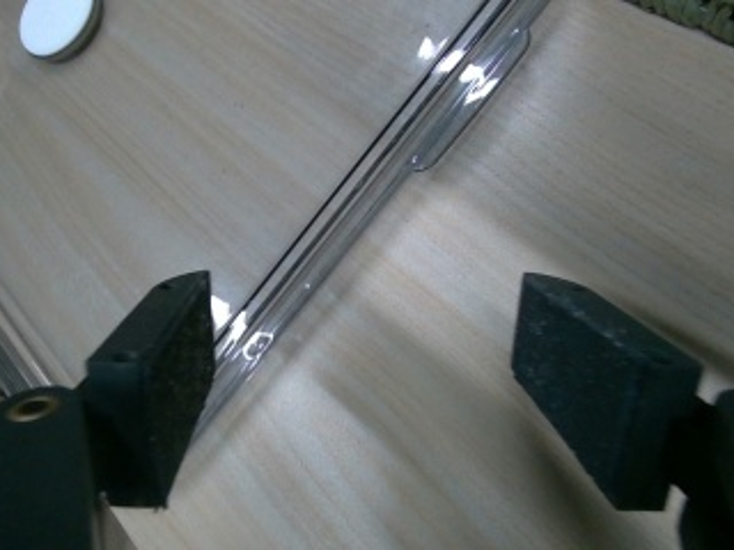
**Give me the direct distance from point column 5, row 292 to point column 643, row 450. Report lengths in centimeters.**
Roughly 19.1 cm

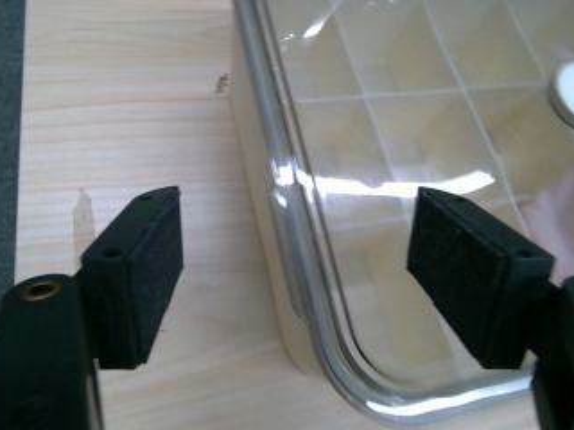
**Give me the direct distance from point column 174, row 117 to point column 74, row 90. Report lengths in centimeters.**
Roughly 5.8 cm

